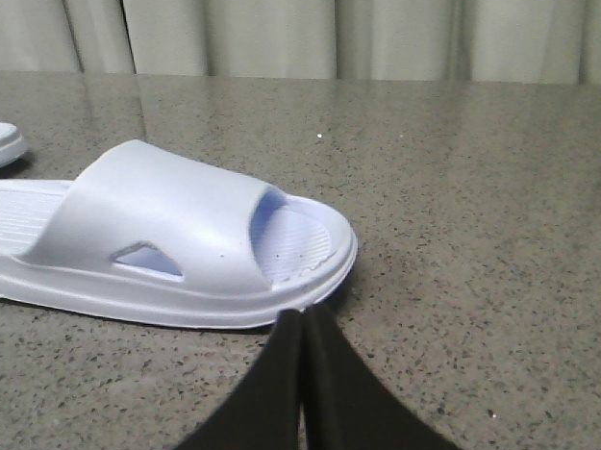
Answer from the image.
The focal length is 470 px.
1. the spot at pixel [295, 374] vs the spot at pixel [451, 347], which is further away
The spot at pixel [451, 347].
2. Can you tell how much farther the camera is from the spot at pixel [525, 328] than from the spot at pixel [260, 387] in millimeters?
130 mm.
3. Say how much deeper the spot at pixel [218, 124] sits than the spot at pixel [57, 231]. In millimeters, please.
253 mm.
4. Estimate the real-world distance between the spot at pixel [333, 137] and the spot at pixel [451, 347]. In millimeters, please.
254 mm.
5. Next, the distance between the spot at pixel [525, 328] and the spot at pixel [218, 124]. In millimeters, please.
331 mm.
6. Estimate the distance from the camera to the spot at pixel [333, 137]. In millimeters, please.
416 mm.
